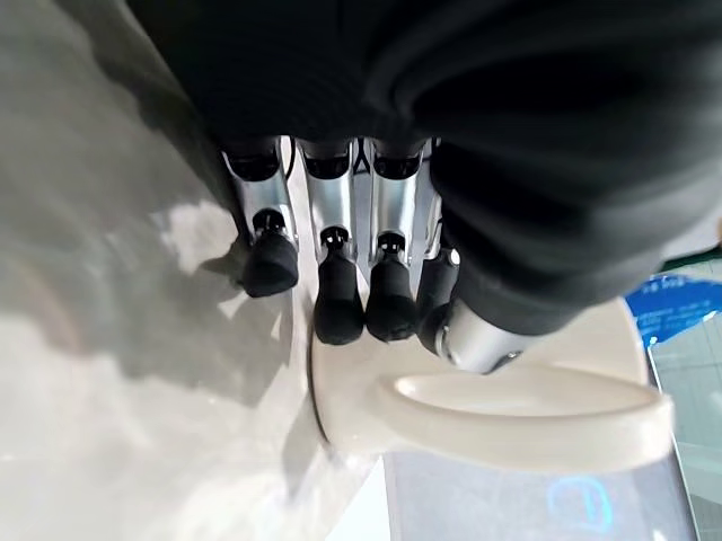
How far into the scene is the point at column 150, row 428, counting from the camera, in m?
0.082 metres.
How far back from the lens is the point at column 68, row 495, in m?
0.062 metres.
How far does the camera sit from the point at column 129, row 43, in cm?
8.3 centimetres.
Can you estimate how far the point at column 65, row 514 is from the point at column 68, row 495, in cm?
0.3 centimetres.
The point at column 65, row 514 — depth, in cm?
6.1 centimetres.
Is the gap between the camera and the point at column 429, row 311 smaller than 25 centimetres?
Yes.
